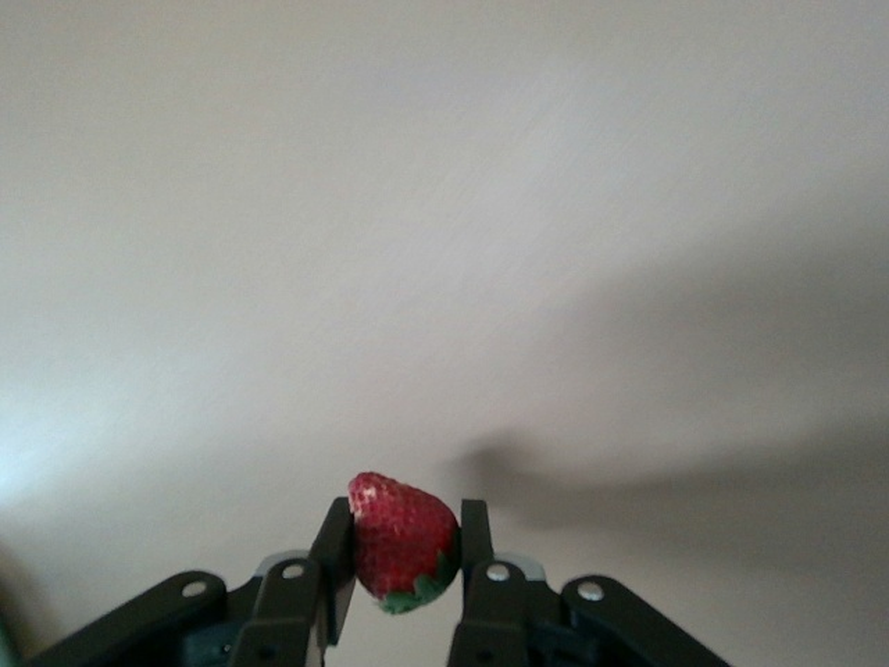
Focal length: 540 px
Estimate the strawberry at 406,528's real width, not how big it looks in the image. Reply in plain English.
The width of the strawberry at 406,528 is 2.7 cm.

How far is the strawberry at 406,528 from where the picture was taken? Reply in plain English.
Along the camera's viewing axis, the strawberry at 406,528 is 13.7 cm out.

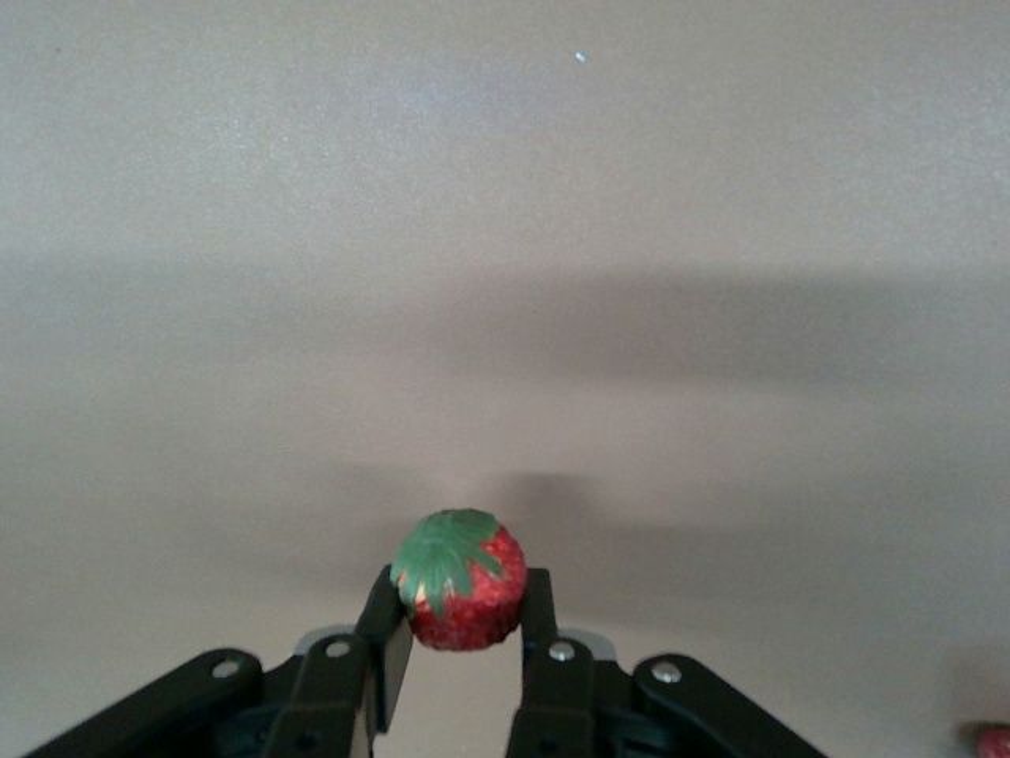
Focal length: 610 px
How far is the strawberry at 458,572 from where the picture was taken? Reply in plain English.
Along the camera's viewing axis, the strawberry at 458,572 is 13.4 cm out.

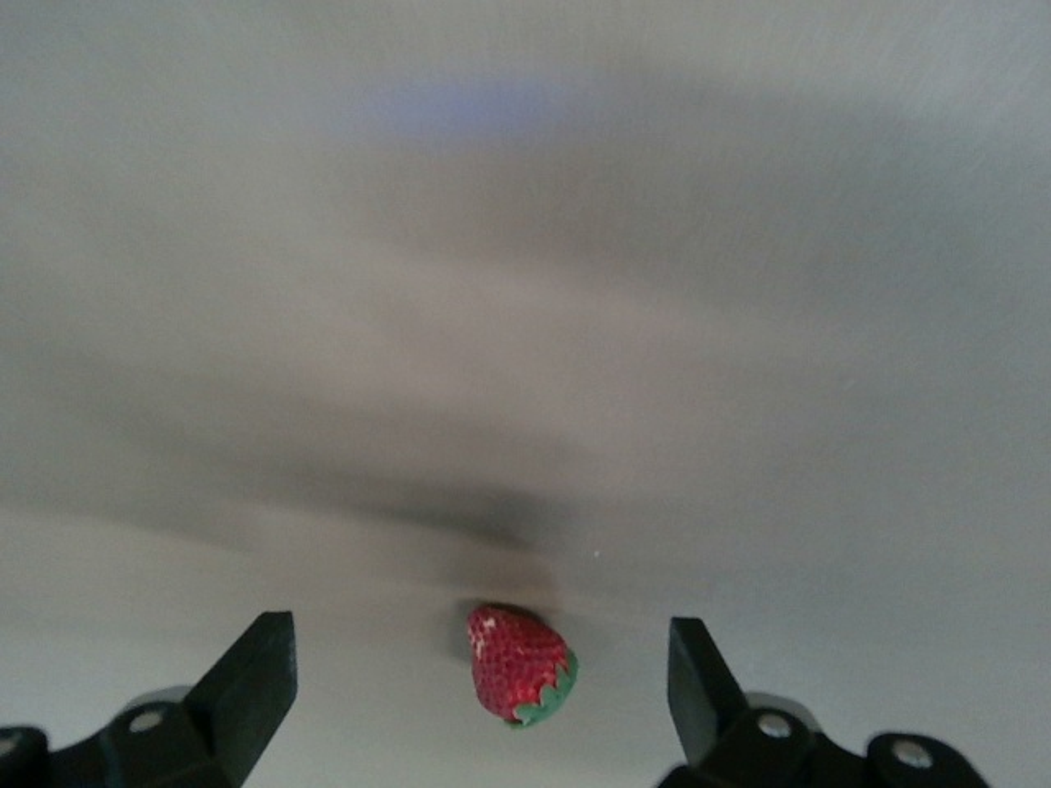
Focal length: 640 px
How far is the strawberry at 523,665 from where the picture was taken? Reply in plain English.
Along the camera's viewing axis, the strawberry at 523,665 is 18.4 cm out.

